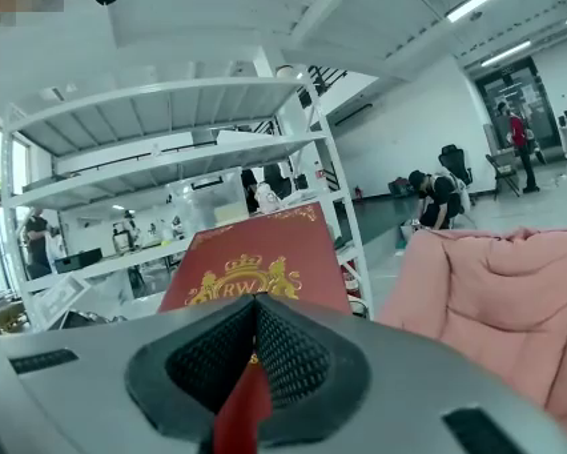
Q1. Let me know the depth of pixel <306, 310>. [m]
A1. 0.098 meters.

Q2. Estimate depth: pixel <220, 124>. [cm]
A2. 152.1 centimeters.

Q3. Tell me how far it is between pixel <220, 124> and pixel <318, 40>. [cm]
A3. 189.5 centimeters.

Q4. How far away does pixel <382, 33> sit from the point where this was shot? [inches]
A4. 77.8 inches.

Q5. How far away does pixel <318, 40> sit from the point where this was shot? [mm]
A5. 1953 millimeters.

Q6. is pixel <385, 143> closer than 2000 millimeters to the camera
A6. No.

